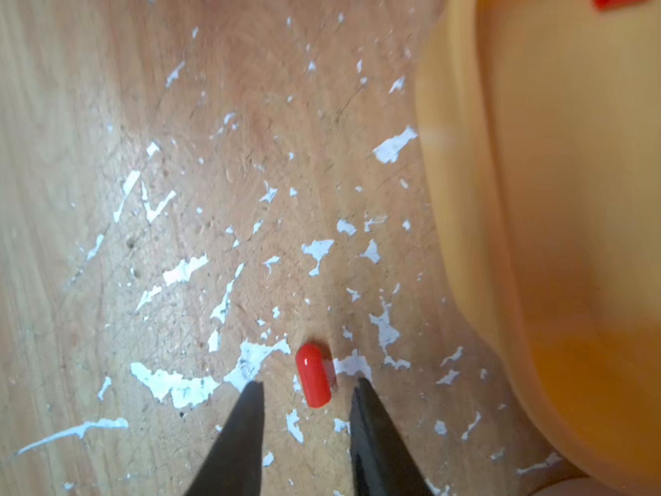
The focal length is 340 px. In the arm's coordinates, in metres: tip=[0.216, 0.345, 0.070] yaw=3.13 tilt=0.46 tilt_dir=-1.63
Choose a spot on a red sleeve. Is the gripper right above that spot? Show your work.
Red sleeve: pixel (312, 374)
Going straight down, the gripper lands at: (306, 327)
Error right in the picture ~ 0.002 m
Error up in the picture ~ -0.017 m
Picture right, in the arm's axes = (cos(yaw), sin(yaw)) = (cos(3.13), sin(3.13)) = (-1.000, 0.012)
Picture up, in the arm's axes = (-sin(yaw), cos(yaw)) = (-0.012, -1.000)
Move = error right * picture right + error up * picture up = 0.002 * (-1.000, 0.012) + (-0.017) * (-0.012, -1.000) = (-0.002, 0.017) m
Goal = tip + move = (0.216, 0.345) + (-0.002, 0.017) = (0.214, 0.362) m
Length of the move = sqrt((-0.002)**2 + 0.017**2) = 0.017 m
Lined up (within 0.02 m)? 0.017 < 0.02, so yes
